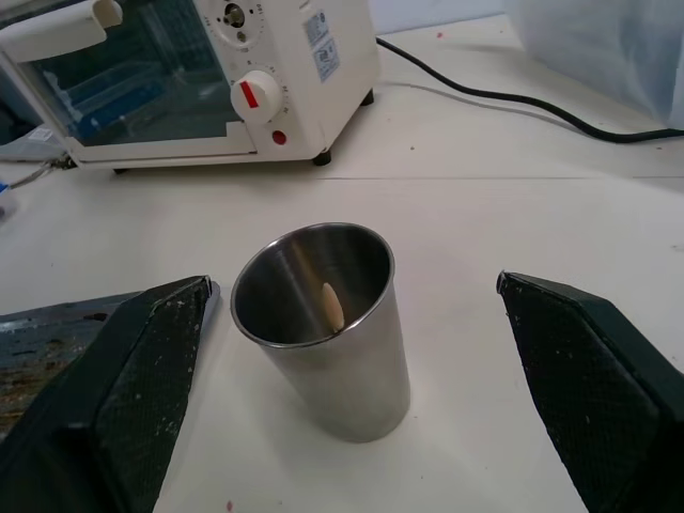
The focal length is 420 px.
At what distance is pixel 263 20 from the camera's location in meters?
0.301

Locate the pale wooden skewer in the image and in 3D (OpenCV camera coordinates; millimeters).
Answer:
(331, 307), at (-2, 25, 198)

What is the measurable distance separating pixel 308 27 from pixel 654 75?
256 mm

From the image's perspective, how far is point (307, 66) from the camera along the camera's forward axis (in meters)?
0.344

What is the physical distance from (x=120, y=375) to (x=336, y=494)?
6.06 inches

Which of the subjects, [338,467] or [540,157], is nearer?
[338,467]

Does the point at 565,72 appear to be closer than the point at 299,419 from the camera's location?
No

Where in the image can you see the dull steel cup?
[327,329]

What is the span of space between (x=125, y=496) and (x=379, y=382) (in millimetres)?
128

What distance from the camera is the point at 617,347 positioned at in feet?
0.213

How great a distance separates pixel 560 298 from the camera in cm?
7.8

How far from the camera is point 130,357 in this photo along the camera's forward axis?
6.5 cm

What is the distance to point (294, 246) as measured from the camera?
18.9 cm

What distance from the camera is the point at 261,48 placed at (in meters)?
0.315

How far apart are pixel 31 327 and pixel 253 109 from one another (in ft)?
0.803

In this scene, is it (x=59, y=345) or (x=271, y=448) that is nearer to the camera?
(x=271, y=448)

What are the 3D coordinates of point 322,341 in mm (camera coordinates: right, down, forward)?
(-5, 30, 147)

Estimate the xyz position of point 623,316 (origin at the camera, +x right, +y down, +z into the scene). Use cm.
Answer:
(4.9, 1.1, 7.2)

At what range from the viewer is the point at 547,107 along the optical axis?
363 millimetres
